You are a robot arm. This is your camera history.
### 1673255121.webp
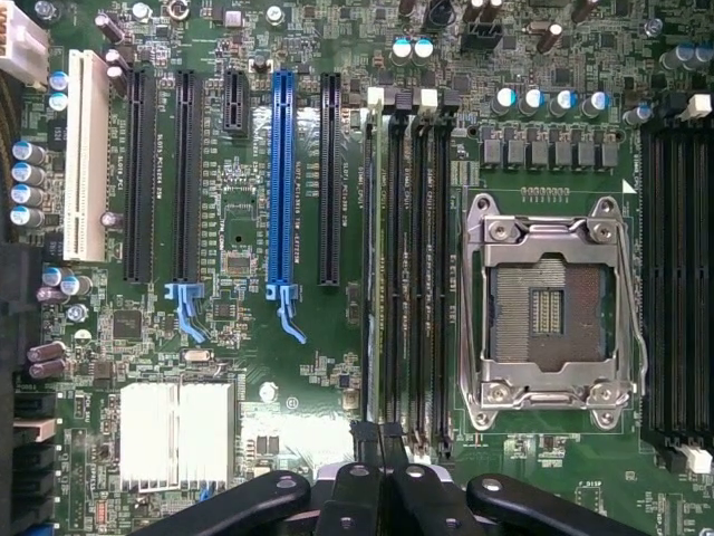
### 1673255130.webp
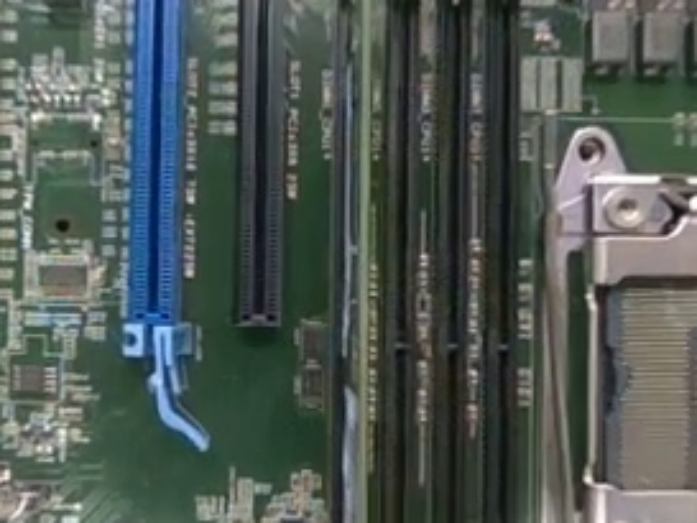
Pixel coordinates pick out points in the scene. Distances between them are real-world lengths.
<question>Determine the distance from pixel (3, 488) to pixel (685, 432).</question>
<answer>approximately 5.4 inches</answer>
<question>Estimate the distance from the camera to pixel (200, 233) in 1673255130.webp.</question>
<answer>approximately 8.0 inches</answer>
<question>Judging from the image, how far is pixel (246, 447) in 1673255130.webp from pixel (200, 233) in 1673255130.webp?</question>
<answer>approximately 1.7 inches</answer>
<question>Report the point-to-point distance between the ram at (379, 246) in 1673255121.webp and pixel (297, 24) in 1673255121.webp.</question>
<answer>approximately 4.2 inches</answer>
